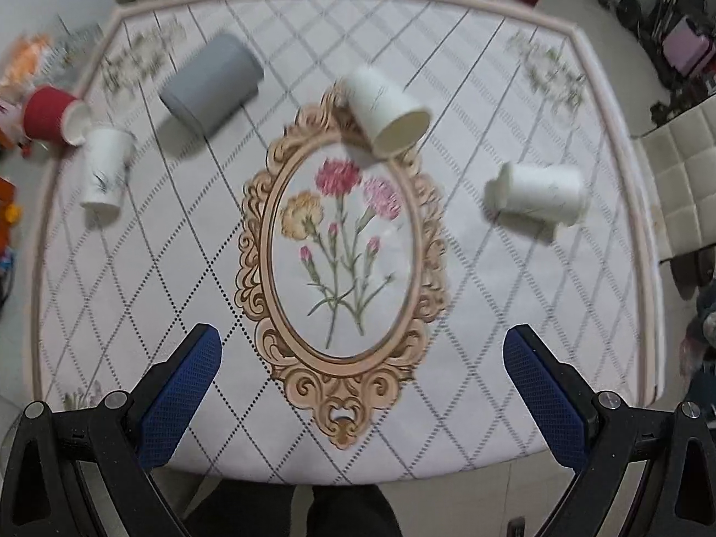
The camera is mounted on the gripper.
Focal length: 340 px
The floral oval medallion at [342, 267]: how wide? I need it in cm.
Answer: 24.3 cm.
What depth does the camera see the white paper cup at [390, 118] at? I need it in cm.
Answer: 30.9 cm.
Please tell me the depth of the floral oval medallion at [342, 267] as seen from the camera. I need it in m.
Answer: 0.334 m.
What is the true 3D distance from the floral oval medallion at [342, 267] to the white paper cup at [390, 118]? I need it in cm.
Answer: 15.3 cm.
